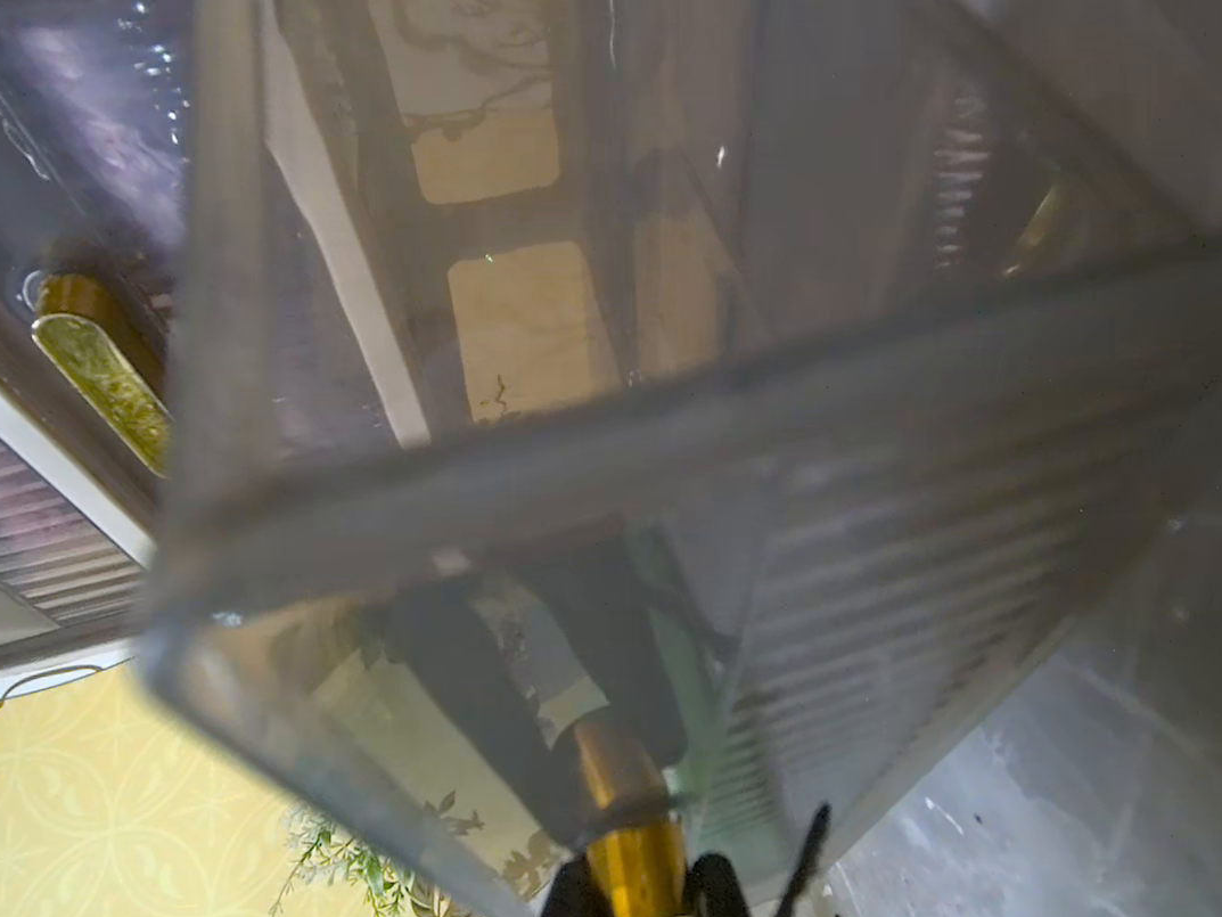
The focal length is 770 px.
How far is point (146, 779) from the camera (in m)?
0.779
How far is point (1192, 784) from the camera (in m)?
0.077
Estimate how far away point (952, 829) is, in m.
0.132
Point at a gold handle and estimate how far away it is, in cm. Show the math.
Position in the image: (92, 344)
Edges: (82, 396), (146, 341)
Size in the image = sqrt((146 - 82)^2 + (396 - 341)^2) = 84 px
Actual size ≈ 1.7 cm
Depth = focal length * actual size / size in the image = 770 * 1.7 / 84 = 15.6 cm
